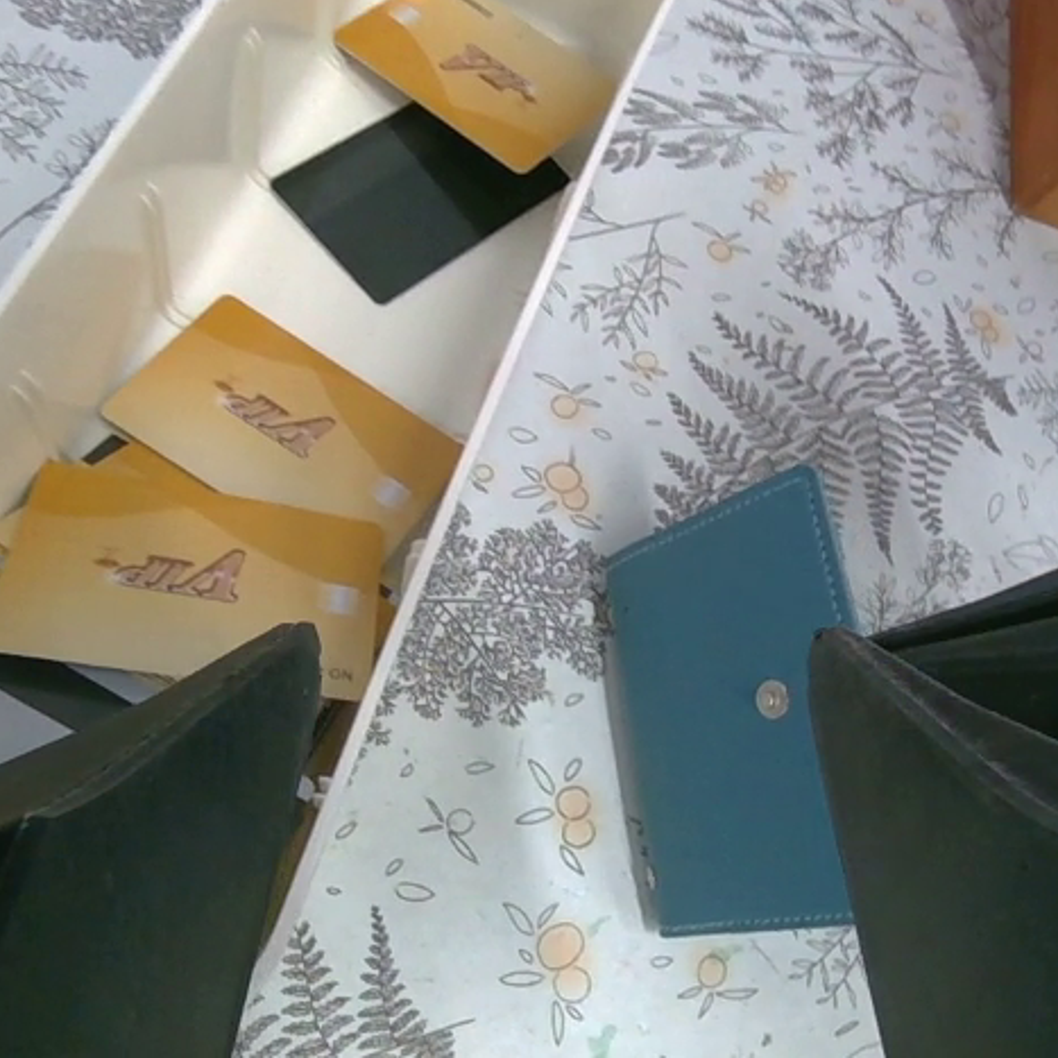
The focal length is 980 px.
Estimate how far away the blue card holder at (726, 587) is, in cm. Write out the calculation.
Actual span ≈ 10.5 cm
Edge pixels: (724, 500), (745, 930)
Span in pixels = √((745 − 724)² + (930 − 500)²) = 431 px
Distance = focal length × actual span / span in pixels = 980 × 10.5 / 431 = 23.9 cm
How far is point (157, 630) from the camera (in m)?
0.224
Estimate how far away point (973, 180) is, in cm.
39.0
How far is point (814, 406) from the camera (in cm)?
33.3
